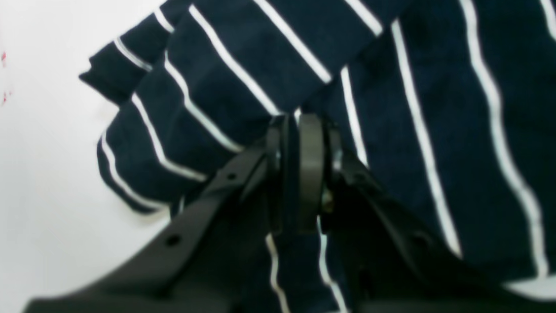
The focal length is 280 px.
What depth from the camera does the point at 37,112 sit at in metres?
0.246

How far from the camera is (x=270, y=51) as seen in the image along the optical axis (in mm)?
141

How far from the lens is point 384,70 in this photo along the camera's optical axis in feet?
0.437

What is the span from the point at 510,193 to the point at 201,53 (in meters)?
0.165

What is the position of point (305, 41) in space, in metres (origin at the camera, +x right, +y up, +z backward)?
(0.014, 0.058, -0.136)

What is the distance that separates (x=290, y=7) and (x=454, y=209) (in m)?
0.126

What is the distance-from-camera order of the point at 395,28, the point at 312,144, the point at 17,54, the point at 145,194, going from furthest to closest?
the point at 17,54, the point at 145,194, the point at 395,28, the point at 312,144

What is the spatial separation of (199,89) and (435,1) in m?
0.125

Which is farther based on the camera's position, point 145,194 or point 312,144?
point 145,194

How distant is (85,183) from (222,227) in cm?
19.8

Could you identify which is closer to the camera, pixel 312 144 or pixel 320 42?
pixel 312 144

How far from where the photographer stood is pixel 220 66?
14.6 centimetres

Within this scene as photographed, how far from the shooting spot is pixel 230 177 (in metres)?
0.087

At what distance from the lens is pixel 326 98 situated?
142 mm

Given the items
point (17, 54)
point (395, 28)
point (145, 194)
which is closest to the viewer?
point (395, 28)

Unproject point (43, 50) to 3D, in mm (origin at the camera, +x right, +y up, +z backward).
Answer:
(-191, 87, -236)

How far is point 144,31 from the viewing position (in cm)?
17.7

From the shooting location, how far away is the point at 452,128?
12.3 cm

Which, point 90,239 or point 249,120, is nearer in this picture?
point 249,120

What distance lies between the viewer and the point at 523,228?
110mm

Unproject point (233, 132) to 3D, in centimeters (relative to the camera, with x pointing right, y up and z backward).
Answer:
(-2.3, 1.3, -15.2)

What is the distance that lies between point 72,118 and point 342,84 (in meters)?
0.209

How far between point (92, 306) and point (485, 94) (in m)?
0.149
